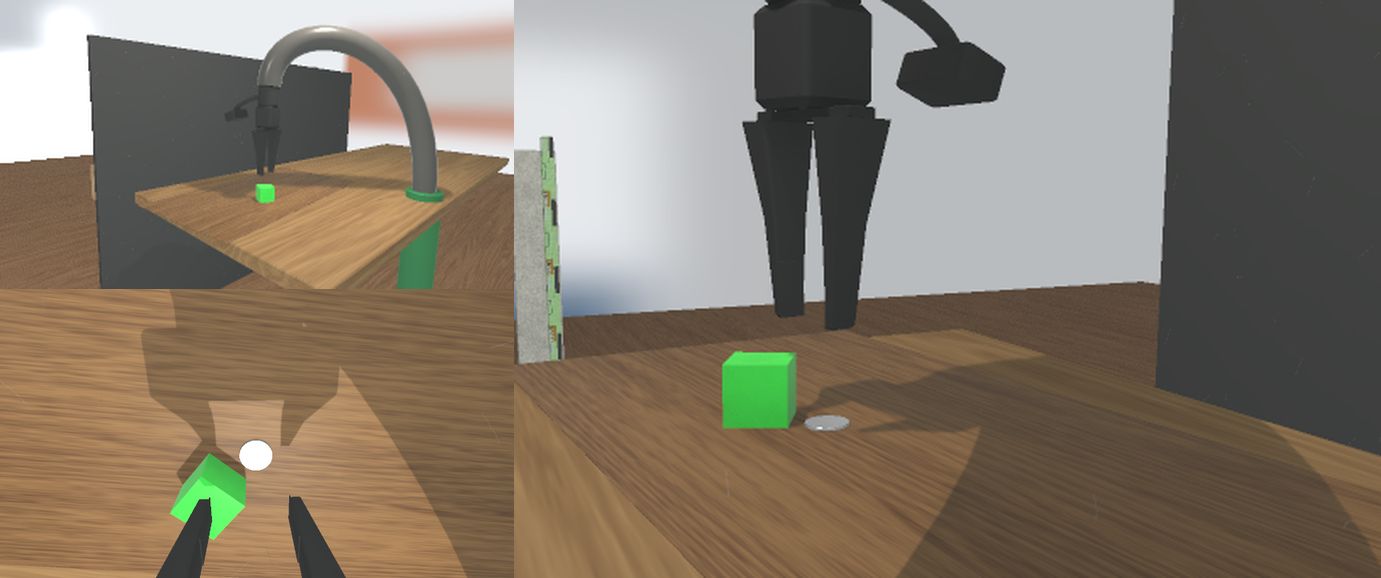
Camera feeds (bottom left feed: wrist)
sideways move needed to align with the coin seen at (255, 454)?
Answer: Right 0.5 cm
Which direction, left or right, aligns the end effector with the block seen at (215, 487)?
Answer: Left
Project the fingertip-to-block seen at (215, 487) vector onto the approach axis: how long is it?
Answer: Around 2.4 cm
How much farther forward along the gripper's axis is the coin seen at (255, 454) than the fingertips?
Answer: Around 5.8 cm
